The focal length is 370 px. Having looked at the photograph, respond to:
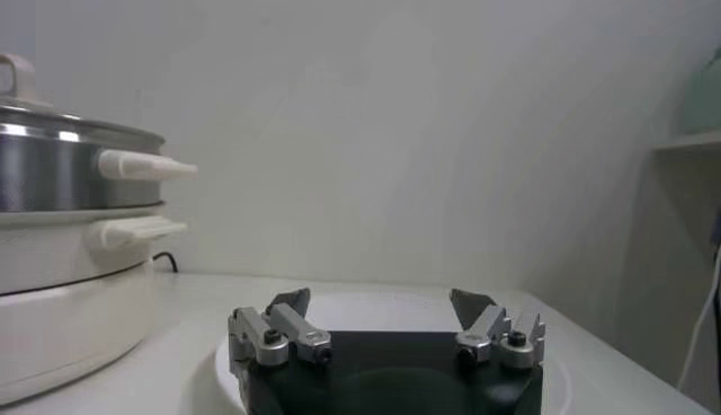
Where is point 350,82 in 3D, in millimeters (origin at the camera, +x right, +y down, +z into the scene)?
(-25, -225, 658)

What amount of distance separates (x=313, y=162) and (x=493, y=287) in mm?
405

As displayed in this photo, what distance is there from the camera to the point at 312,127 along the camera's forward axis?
26.18 inches

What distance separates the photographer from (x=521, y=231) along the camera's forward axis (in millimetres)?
680

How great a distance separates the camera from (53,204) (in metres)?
0.276

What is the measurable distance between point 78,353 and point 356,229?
44.3 cm

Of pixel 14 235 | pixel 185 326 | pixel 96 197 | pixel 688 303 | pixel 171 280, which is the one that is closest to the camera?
pixel 14 235

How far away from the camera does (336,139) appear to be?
66.6cm

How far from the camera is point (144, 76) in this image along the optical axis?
663 mm

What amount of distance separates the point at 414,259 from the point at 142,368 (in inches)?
17.92

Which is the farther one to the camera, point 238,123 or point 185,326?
point 238,123

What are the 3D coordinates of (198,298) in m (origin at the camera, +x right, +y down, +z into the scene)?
(-0.248, 0.133, 0.549)

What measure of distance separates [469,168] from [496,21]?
0.859 feet

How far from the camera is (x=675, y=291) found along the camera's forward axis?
69.0 centimetres

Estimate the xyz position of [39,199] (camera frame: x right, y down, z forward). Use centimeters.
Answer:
(-23.9, -0.7, 27.0)

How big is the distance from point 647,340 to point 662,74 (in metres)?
0.492

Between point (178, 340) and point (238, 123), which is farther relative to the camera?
point (238, 123)

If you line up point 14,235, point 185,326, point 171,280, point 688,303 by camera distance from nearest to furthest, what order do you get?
point 14,235
point 185,326
point 171,280
point 688,303

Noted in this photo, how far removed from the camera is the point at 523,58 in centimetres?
65.4

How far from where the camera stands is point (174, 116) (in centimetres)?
66.7

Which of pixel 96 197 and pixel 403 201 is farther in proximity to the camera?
pixel 403 201

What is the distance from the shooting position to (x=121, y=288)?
339mm

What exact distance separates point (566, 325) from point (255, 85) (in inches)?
24.84
